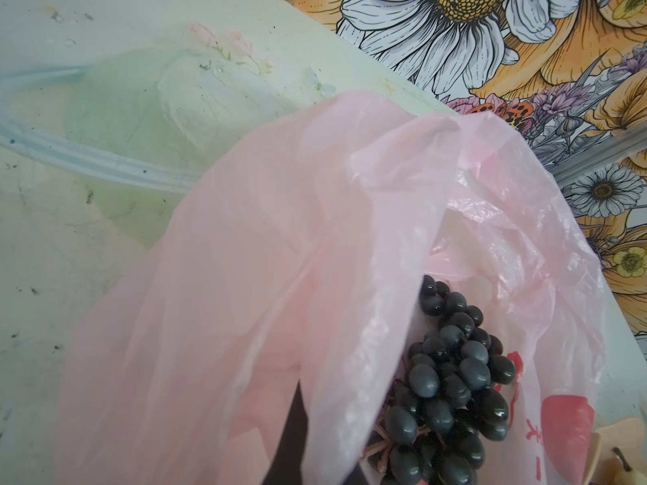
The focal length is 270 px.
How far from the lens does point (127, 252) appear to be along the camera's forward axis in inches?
6.02

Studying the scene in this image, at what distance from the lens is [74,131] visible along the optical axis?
0.161 metres

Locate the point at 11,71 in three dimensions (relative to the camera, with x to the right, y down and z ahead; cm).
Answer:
(-18.6, -9.6, 15.4)

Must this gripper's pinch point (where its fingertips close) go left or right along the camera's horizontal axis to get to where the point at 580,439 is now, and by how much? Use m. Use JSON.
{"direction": "right", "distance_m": 0.172}

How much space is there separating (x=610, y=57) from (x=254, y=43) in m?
0.618

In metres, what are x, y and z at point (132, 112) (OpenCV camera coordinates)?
(-0.134, -0.085, 0.185)

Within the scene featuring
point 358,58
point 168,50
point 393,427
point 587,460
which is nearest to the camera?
point 393,427

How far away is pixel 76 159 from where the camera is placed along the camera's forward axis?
0.512 feet

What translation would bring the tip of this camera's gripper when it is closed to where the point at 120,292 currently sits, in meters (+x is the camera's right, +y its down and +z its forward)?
(-0.105, -0.023, 0.048)

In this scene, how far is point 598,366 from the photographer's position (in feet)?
0.703

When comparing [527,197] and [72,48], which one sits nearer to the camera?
[72,48]

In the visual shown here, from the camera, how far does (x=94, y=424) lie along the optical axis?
120 millimetres

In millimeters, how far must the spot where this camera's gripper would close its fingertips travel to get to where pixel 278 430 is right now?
52

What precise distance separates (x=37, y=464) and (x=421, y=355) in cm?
21.1

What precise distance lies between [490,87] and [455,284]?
0.420 meters

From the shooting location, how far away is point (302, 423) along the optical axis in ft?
0.241

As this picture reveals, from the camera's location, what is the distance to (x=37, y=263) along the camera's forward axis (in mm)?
131

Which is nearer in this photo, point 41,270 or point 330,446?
point 330,446

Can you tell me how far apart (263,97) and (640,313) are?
85.2 cm

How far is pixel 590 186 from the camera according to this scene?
2.297 feet

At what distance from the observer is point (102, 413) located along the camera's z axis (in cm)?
12.3

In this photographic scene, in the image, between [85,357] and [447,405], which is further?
[447,405]

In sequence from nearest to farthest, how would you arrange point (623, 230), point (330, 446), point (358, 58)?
point (330, 446), point (358, 58), point (623, 230)

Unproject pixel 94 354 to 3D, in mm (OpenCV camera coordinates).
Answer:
(-110, 50, 129)

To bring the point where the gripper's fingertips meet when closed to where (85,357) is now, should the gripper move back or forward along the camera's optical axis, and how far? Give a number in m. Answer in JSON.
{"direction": "forward", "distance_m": 0.032}

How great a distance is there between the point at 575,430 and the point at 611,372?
368 mm

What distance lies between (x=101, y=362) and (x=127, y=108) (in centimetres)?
15.4
